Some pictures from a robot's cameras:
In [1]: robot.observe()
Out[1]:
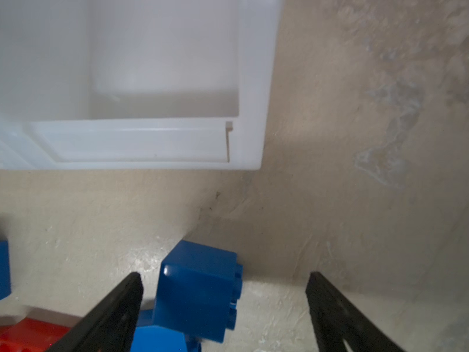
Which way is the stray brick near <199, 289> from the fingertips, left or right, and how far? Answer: left: 1.2 cm
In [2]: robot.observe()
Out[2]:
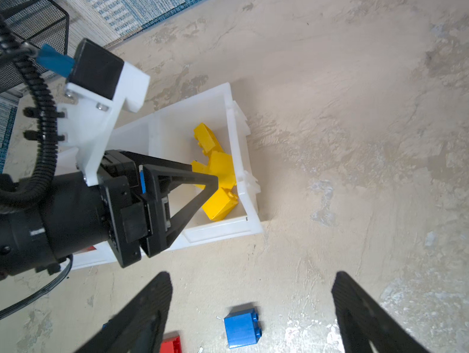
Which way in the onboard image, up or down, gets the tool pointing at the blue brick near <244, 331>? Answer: down
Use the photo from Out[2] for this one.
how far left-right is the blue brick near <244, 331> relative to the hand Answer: left: 0.8 cm
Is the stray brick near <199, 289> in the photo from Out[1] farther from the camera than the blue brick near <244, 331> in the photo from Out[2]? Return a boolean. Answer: false
